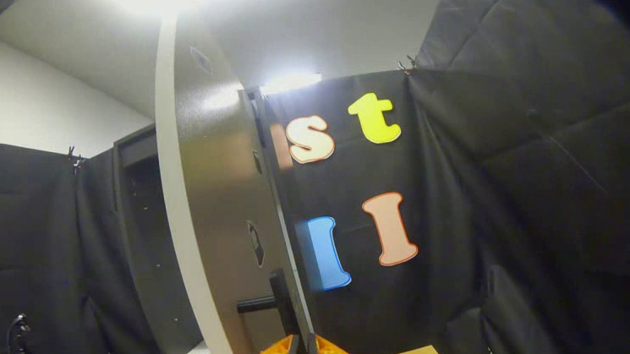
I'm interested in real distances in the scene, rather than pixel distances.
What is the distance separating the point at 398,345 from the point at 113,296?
139.0cm

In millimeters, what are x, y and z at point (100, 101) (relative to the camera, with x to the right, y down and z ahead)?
(-2069, -986, 1968)

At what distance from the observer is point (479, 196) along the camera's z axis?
82.5 centimetres

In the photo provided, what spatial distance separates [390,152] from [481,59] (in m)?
0.57

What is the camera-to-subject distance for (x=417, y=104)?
1145 millimetres

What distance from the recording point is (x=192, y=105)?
17.5 cm

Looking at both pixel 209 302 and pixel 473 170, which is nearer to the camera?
pixel 209 302

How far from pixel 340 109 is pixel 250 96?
67.3cm

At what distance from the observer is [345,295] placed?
0.87m

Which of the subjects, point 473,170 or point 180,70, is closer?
point 180,70

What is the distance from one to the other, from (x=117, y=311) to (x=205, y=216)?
4.647 ft

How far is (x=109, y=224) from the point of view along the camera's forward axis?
112.4cm

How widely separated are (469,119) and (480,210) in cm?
36.1

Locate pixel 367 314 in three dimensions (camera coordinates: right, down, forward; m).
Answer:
(0.201, 0.560, 0.854)

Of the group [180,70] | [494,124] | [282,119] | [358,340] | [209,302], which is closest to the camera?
[209,302]

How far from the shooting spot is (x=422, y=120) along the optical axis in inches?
43.85

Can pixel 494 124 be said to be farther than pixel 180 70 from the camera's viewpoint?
Yes

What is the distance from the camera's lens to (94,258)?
3.364ft

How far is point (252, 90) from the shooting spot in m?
0.51

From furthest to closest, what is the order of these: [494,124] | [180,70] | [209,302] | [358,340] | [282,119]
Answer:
[282,119]
[358,340]
[494,124]
[180,70]
[209,302]

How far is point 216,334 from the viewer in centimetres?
11.7

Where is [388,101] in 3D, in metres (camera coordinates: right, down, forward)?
(0.328, -0.394, 1.152)

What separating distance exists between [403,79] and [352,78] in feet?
0.84
